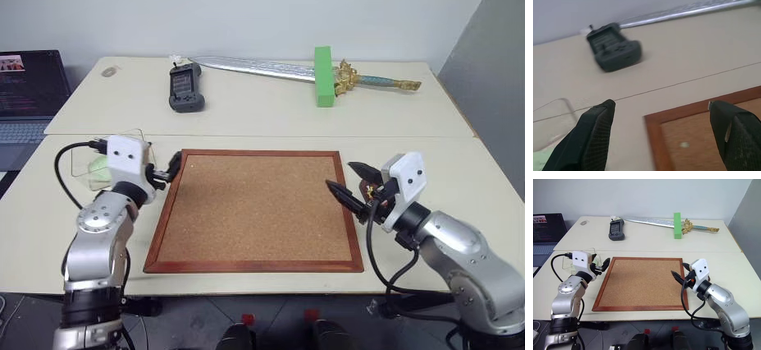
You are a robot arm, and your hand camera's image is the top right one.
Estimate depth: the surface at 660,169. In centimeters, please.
16.3 centimeters from the camera.
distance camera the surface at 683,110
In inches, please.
The surface at 683,110 sits about 8.5 inches away.
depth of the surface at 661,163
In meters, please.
It's about 0.167 meters away.
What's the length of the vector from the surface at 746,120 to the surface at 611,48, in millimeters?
Looks like 333 millimeters.
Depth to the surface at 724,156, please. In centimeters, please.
Looks like 8.1 centimeters.
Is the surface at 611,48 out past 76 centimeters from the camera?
Nope.
